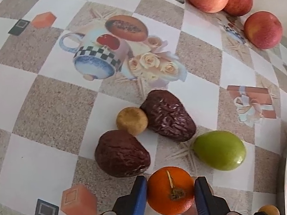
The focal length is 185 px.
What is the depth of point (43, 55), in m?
0.144
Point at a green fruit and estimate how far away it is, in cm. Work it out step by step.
Location: (219, 150)
Edge pixels: (208, 166), (231, 132)
Apparent size = √((231 - 208)² + (166 - 132)²) = 41 px
Physical size ≈ 3.8 cm
Distance = focal length · physical size / apparent size = 185 · 3.8 / 41 = 17.1 cm
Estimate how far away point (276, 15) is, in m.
0.363
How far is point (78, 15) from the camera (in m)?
0.169
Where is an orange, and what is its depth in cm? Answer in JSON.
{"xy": [171, 190], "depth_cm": 11.7}
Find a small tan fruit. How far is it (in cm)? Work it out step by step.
Location: (131, 121)
Edge pixels: (117, 114), (147, 127)
Apparent size = √((147 - 117)² + (127 - 114)²) = 33 px
Physical size ≈ 2.7 cm
Distance = focal length · physical size / apparent size = 185 · 2.7 / 33 = 15.1 cm
